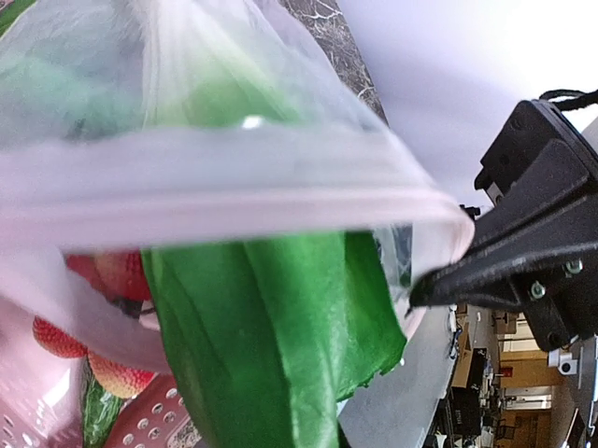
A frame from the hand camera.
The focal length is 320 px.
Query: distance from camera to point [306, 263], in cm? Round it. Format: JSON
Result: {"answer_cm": 7}
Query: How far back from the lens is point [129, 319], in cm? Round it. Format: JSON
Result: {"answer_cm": 14}
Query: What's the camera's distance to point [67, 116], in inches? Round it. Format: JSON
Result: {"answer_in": 6}
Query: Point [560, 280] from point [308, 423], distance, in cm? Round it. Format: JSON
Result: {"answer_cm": 11}
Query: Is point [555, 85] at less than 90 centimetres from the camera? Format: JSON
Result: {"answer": true}
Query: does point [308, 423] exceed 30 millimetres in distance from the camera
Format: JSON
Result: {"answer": true}
